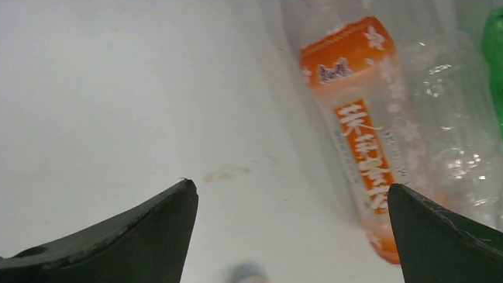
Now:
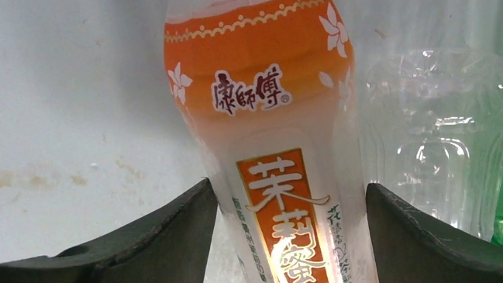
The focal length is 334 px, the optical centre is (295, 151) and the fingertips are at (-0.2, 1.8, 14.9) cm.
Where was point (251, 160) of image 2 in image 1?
[339, 107]
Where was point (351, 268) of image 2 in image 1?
[407, 172]
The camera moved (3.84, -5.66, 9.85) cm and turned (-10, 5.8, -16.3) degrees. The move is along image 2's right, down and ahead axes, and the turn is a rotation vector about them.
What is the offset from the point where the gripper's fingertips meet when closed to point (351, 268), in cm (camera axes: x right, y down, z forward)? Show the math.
Match in image 1: (407, 172)
Lens distortion: small
Corrected for the turn = (407, 172) rotated by (10, -5.8, 16.3) degrees = (369, 140)
Parallax in y = 140 - 268 = -128 px
Pixels from centre = 140 - 151 = -11 px
Depth = (focal length * move down - pixels from centre * move ahead) / parallax = (334 * (-5.66) - (-11) * 9.85) / (-128) = (-1890.44 - (-108.35)) / (-128) = -1782.09 / (-128) = 13.9 cm
Right of the camera = (x - centre x) * depth / focal length = (351 - 295) * 13.9 / 334 = 2.3 cm
Down from the camera = (y - centre y) * depth / focal length = (268 - 151) * 13.9 / 334 = 4.9 cm
Offset = (right, down, depth) - fingertips = (2.3, 4.9, 13.9) - (-0.2, 1.8, 14.9) = (2.5, 3.1, -1.0) cm
Would closing now pinch that exact spot? maybe
